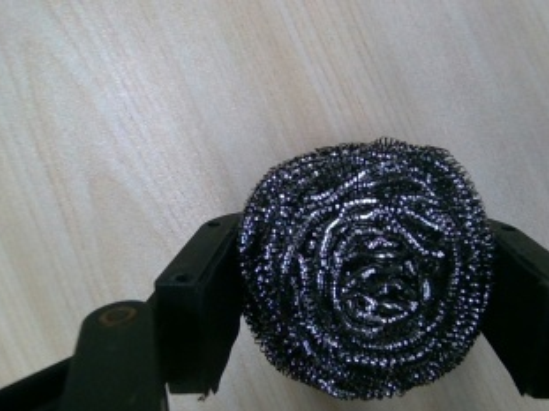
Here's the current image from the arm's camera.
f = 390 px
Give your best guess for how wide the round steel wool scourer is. 0.045 m
